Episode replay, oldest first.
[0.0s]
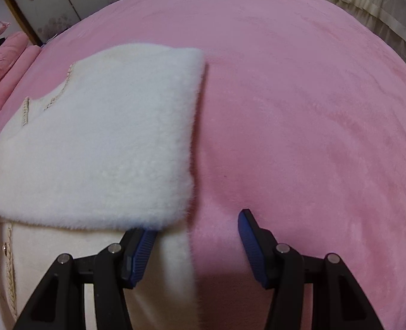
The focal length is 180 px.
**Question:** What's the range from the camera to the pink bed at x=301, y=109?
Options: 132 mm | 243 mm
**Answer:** 132 mm

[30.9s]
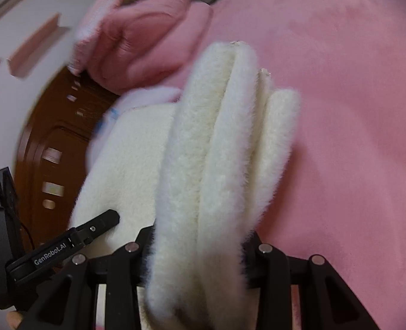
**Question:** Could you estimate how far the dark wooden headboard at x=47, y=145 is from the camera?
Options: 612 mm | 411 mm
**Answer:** 612 mm

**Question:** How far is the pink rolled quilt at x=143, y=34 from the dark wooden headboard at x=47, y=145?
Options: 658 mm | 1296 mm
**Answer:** 658 mm

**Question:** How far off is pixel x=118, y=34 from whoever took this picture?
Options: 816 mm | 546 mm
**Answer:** 546 mm

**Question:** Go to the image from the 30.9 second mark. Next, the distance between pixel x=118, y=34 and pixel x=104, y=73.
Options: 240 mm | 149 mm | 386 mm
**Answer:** 240 mm

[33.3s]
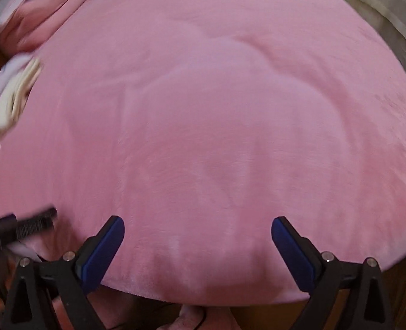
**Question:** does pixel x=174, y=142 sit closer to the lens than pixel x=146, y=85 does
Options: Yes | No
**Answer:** Yes

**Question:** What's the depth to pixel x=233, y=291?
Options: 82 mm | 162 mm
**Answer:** 162 mm

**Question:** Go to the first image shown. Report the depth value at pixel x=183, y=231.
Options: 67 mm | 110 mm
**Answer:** 110 mm

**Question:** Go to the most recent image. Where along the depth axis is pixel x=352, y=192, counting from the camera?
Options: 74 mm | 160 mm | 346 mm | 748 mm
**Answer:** 160 mm

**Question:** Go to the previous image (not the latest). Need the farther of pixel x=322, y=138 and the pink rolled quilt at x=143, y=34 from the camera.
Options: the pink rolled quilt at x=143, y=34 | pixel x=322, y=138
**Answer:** the pink rolled quilt at x=143, y=34

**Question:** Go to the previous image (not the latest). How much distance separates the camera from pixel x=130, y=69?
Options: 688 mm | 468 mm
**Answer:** 688 mm

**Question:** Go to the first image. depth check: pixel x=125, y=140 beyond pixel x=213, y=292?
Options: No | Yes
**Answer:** Yes

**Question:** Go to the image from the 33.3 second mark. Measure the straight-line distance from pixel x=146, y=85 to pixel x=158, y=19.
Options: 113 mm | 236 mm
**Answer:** 236 mm

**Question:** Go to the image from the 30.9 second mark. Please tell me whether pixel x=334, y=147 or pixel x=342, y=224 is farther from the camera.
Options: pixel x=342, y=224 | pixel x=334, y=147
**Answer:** pixel x=334, y=147

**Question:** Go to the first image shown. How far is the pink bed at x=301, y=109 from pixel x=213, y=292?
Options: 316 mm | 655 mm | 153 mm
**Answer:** 153 mm

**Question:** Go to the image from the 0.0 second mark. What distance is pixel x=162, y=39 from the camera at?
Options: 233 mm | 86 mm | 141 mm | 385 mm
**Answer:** 233 mm

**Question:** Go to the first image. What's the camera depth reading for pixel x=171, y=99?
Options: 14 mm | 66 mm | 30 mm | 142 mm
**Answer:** 142 mm

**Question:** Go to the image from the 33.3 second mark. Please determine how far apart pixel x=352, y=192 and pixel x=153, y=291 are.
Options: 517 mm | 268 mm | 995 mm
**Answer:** 268 mm

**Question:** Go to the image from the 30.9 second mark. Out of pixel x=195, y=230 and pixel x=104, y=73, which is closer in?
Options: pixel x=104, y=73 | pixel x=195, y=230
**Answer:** pixel x=195, y=230

